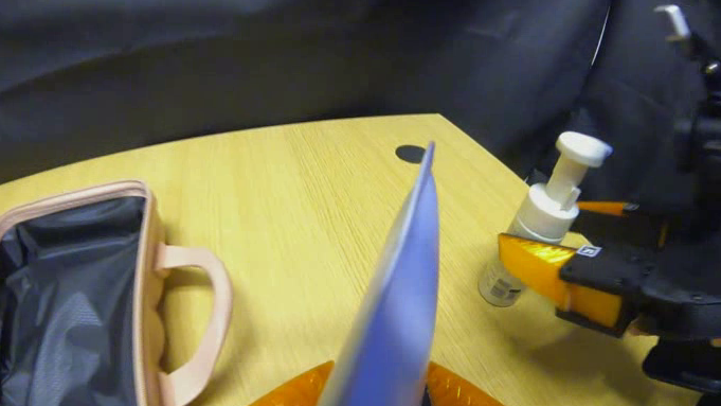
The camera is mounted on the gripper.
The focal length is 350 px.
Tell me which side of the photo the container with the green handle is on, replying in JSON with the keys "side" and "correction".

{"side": "left", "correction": "The handle is pink, not green."}

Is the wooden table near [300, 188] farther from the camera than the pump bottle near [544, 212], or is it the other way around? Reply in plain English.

Farther: the wooden table

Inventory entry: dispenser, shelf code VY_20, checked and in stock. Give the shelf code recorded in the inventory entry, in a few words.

Shelf code VY_20

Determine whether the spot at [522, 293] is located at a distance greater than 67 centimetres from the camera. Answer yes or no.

No

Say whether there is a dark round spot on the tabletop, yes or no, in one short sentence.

Yes, there is a dark round spot near the far edge of the tabletop.

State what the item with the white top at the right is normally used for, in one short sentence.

It is normally used for dispensing a liquid or foam, such as soap, by pressing the top.

